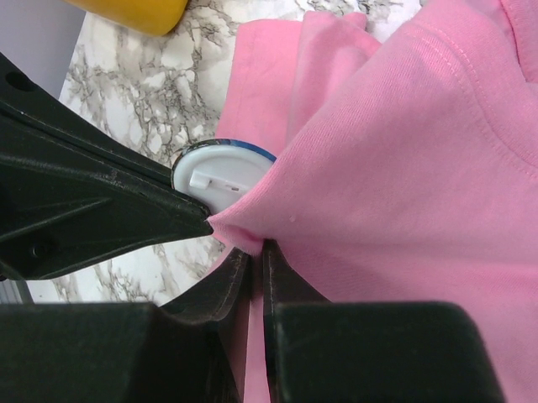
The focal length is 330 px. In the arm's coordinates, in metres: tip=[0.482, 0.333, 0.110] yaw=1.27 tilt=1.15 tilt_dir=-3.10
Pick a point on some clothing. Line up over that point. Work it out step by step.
Clothing: pixel (397, 195)
Where the gripper would land: (257, 246)
Error right in the picture ≈ 0.056 m
Error up in the picture ≈ 0.021 m
Picture right, in the arm's axes = (cos(yaw), sin(yaw)) = (cos(1.27), sin(1.27)) = (0.296, 0.955)
Picture up, in the arm's axes = (-sin(yaw), cos(yaw)) = (-0.955, 0.296)
Move = error right × picture right + error up × picture up = 0.056 × (0.296, 0.955) + 0.021 × (-0.955, 0.296) = (-0.003, 0.060) m
Target = tip + move = (0.482, 0.333) + (-0.003, 0.060) = (0.479, 0.393) m
Length of the move = √((-0.003)² + 0.060²) = 0.060 m
Lined up before the move (within 0.02 m)? 0.060 ≥ 0.02, so no
